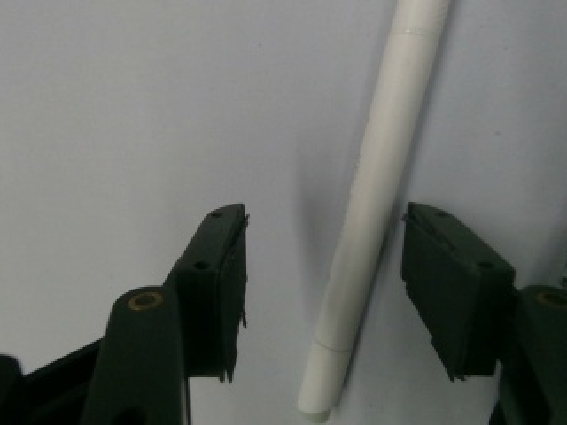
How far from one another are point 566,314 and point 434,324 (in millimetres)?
25

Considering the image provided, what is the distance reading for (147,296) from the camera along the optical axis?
0.069m

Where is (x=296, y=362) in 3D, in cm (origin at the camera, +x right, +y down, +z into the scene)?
(0.5, 5.4, 13.9)

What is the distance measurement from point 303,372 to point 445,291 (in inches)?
3.10

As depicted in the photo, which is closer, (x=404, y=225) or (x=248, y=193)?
(x=404, y=225)

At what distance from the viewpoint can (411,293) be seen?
91mm

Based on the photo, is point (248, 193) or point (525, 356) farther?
point (248, 193)

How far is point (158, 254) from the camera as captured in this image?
0.165m

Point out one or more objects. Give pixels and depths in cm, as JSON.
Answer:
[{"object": "plain white pen", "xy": [371, 208], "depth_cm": 10.9}]

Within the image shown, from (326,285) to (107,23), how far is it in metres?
0.142

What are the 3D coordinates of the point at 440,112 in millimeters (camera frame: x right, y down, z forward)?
(44, -28, 106)

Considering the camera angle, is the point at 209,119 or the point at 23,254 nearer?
the point at 209,119

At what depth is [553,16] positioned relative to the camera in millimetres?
92

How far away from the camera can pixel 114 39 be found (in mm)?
161

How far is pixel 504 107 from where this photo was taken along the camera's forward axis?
0.324 ft

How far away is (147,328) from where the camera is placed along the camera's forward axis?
0.201ft

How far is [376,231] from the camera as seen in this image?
11.1cm

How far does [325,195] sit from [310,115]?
26mm
